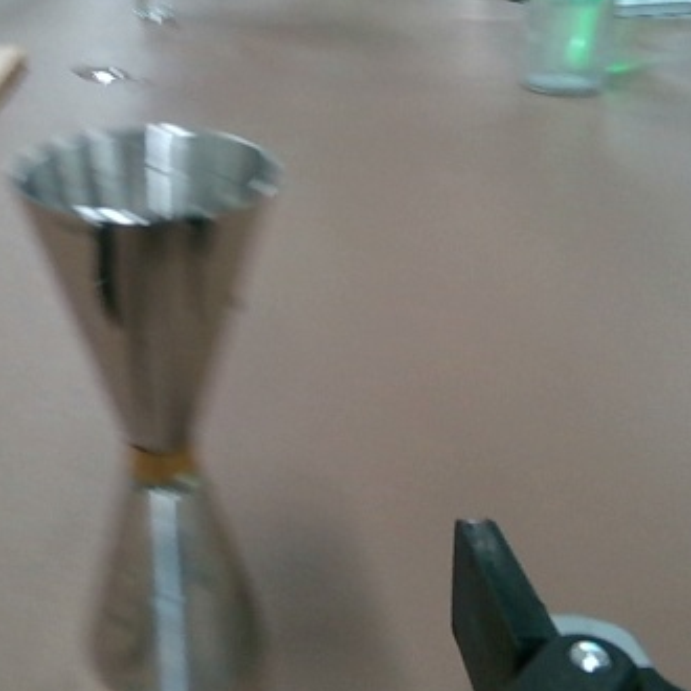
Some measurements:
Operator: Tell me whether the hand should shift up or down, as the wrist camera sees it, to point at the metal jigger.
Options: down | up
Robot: up
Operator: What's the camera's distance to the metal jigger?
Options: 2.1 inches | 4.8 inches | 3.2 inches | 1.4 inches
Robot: 4.8 inches
